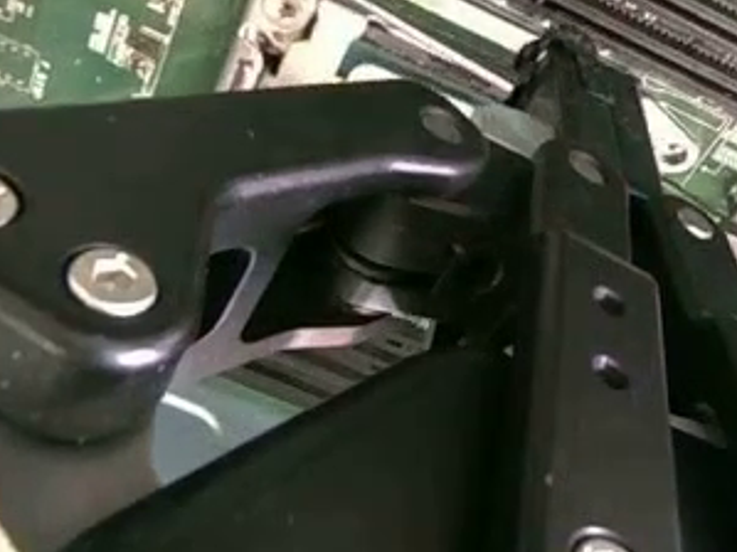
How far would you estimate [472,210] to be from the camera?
0.113 metres

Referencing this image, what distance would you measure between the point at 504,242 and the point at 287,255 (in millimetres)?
25

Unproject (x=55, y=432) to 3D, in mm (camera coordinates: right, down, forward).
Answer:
(-23, 11, 77)

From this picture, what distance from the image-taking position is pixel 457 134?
0.372 feet

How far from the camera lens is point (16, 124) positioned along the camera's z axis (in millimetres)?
87

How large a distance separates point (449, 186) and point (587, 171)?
2.0 cm

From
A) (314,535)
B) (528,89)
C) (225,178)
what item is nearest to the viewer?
(314,535)

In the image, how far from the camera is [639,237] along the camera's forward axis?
0.388 ft

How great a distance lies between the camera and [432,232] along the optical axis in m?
0.112

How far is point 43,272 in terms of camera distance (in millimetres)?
76

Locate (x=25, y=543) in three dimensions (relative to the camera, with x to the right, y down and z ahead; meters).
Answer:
(-0.022, 0.017, 0.070)

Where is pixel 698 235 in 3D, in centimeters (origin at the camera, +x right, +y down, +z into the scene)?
(4.1, -0.5, 11.9)

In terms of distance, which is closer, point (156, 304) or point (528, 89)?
point (156, 304)

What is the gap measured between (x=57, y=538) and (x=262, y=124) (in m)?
0.045

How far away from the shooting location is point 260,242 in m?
0.100

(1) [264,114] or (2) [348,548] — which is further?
(1) [264,114]

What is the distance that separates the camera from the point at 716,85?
7.08 inches

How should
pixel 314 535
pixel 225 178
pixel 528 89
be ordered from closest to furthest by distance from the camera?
pixel 314 535 → pixel 225 178 → pixel 528 89

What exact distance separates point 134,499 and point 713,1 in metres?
0.141

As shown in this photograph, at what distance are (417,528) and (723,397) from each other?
3.7cm

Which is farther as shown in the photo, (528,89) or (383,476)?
(528,89)

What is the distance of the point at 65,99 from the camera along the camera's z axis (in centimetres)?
21.5

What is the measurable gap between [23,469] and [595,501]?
0.041 meters
